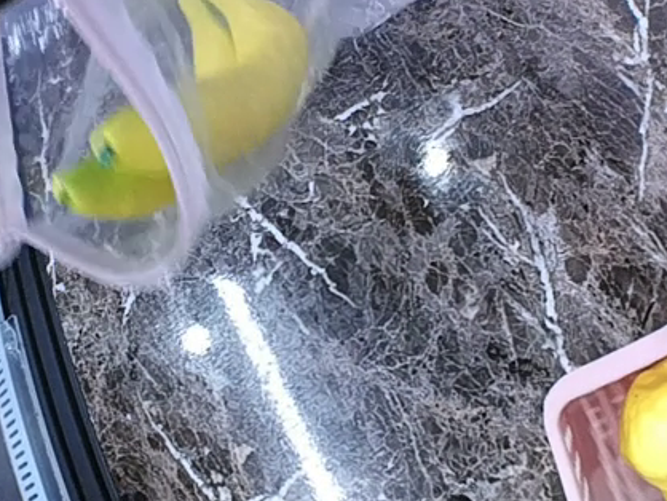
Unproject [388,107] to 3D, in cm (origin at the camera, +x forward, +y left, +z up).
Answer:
(36.2, -3.8, 9.7)

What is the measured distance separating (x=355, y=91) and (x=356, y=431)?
229 mm

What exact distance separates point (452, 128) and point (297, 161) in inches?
4.36

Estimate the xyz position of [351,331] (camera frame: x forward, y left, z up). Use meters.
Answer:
(0.338, -0.012, -0.050)

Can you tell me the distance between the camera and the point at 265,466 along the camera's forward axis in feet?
1.113

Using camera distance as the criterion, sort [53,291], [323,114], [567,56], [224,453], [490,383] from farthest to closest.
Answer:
[53,291], [323,114], [224,453], [567,56], [490,383]

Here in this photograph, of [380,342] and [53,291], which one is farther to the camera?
[53,291]

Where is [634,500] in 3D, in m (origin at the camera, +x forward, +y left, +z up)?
(0.247, -0.166, -0.135)

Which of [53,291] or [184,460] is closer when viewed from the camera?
[184,460]

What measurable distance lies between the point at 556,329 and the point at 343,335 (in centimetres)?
13.0

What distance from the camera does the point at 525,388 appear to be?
0.290 metres

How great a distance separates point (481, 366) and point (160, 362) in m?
0.233

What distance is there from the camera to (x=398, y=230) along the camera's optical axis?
0.341 metres

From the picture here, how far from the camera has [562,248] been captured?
0.980 feet

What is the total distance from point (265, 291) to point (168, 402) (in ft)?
0.374

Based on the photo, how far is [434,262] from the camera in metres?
0.327

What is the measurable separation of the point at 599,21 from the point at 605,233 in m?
0.145

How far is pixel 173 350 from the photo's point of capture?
1.274 feet

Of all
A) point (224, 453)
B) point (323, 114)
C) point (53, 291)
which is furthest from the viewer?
point (53, 291)

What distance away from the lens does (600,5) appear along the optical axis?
1.035 feet

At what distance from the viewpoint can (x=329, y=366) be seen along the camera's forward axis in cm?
33.9

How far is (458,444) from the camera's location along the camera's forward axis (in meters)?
0.297

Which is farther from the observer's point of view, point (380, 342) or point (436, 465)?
point (380, 342)
